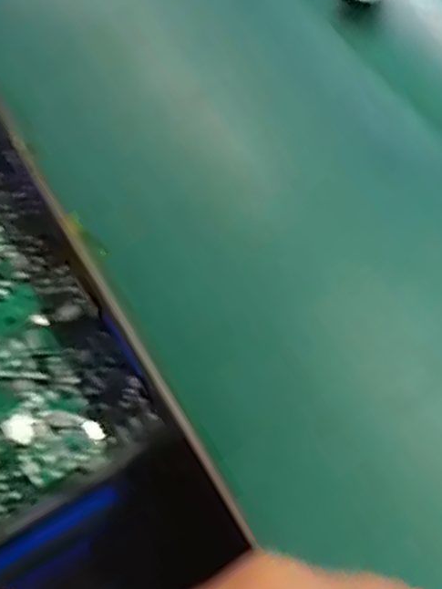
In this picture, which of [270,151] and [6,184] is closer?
[6,184]

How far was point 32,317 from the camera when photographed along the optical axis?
0.60m

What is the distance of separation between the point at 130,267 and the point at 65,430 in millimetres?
349

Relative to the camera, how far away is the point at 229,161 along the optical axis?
842 millimetres

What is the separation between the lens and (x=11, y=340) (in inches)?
23.31

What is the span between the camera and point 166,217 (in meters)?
0.87

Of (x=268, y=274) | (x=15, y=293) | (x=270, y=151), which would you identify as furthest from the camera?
(x=268, y=274)

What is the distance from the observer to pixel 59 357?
0.59 meters

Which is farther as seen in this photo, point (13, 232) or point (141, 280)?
point (141, 280)

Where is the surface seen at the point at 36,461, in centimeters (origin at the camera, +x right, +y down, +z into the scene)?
(-13.8, 12.5, 55.6)

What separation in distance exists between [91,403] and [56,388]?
0.03m

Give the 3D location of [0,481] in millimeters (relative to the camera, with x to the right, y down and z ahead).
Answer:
(-163, 137, 549)

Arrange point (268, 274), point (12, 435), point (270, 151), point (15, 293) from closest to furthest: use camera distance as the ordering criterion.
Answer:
point (12, 435) → point (15, 293) → point (270, 151) → point (268, 274)

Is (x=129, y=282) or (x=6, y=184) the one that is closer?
(x=6, y=184)

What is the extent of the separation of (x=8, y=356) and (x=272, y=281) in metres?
0.42

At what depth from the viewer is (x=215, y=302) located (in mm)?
927

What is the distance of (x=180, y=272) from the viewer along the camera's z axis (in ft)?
2.95

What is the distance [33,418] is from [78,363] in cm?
5.4

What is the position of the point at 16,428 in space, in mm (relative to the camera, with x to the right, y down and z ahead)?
(-156, 102, 565)

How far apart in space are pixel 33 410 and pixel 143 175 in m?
0.35

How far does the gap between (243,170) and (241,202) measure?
43mm

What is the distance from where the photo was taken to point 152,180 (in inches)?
33.08

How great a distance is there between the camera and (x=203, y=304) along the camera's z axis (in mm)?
923
